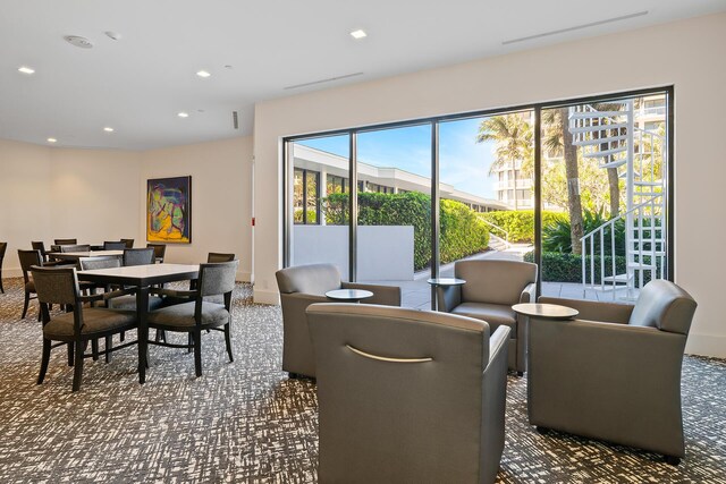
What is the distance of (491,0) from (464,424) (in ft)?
11.6

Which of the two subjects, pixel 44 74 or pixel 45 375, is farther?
pixel 44 74

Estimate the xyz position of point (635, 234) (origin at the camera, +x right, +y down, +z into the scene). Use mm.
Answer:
(3343, -97, 4820)

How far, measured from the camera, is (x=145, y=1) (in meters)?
3.46

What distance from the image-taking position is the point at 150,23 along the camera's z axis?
3.83m

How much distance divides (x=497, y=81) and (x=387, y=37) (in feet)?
4.73

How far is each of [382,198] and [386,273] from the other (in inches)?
43.7

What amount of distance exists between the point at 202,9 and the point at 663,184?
193 inches

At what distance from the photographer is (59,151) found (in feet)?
31.8

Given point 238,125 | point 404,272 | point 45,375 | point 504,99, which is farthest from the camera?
point 238,125

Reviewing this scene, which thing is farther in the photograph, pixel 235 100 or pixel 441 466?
pixel 235 100

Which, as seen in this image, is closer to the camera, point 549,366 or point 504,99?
point 549,366

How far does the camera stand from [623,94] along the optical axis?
163 inches

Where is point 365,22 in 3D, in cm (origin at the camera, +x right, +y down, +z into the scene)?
(3, -216, 386)

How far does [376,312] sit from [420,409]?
404 millimetres

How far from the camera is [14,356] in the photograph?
12.1 ft

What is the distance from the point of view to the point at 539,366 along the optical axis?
2.23m

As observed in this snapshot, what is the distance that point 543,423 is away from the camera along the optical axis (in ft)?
7.45

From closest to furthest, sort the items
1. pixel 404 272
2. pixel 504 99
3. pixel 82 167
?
pixel 504 99, pixel 404 272, pixel 82 167

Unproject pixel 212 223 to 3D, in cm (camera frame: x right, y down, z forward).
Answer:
(-353, -43, 925)

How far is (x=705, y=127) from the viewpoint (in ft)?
12.3

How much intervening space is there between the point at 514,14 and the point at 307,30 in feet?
6.59

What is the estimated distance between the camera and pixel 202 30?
13.1 ft
